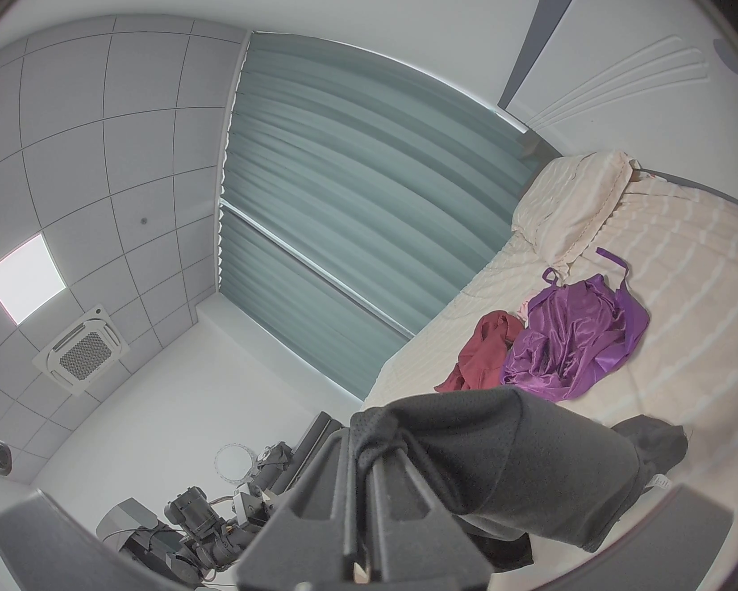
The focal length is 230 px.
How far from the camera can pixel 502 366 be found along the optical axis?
49.6cm

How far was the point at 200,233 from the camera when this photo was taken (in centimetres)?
230.2

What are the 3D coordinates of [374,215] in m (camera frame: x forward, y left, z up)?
(1.752, -0.045, 0.614)

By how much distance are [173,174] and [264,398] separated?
113.30 inches

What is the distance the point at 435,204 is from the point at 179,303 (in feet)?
10.768

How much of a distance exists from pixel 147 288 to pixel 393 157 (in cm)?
279.7

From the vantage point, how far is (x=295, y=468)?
84.00 inches

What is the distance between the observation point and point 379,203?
1.688m

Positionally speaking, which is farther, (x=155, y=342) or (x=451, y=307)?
(x=155, y=342)

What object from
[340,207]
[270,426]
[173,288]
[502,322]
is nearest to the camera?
[502,322]

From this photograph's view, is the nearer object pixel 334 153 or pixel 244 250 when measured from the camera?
pixel 334 153

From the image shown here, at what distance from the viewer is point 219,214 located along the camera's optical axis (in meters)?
2.389

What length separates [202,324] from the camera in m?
3.098

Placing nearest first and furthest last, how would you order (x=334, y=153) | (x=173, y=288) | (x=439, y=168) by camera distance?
(x=439, y=168) < (x=334, y=153) < (x=173, y=288)

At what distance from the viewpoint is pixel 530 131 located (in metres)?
0.939

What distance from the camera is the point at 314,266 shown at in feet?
7.307

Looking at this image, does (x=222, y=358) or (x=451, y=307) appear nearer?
(x=451, y=307)

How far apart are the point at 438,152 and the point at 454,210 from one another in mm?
398

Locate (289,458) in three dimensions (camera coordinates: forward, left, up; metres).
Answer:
(2.170, 0.884, -1.857)

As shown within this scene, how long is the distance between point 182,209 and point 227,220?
1.879 feet

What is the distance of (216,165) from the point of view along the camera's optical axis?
196.8 centimetres

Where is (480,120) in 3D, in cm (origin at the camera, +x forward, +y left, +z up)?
(117.2, -70.1, 108.4)

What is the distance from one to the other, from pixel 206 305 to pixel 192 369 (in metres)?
0.975
